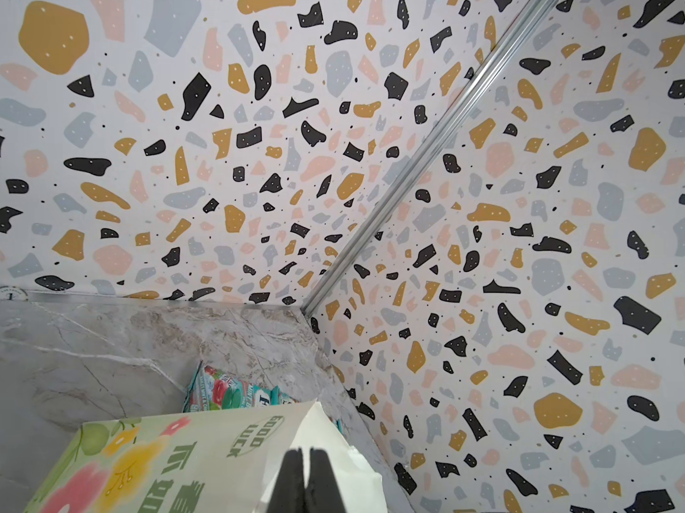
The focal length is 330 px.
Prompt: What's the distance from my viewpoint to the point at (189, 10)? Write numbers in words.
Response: Thirty-nine centimetres.

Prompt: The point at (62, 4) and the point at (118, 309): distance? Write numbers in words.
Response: Thirty-eight centimetres.

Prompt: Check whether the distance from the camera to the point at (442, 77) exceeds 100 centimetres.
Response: No.

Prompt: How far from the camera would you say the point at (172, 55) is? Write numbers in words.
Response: Forty centimetres.

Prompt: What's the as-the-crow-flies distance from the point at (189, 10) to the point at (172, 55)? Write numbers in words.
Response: Five centimetres.

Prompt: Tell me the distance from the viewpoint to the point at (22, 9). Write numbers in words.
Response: Thirty-one centimetres.

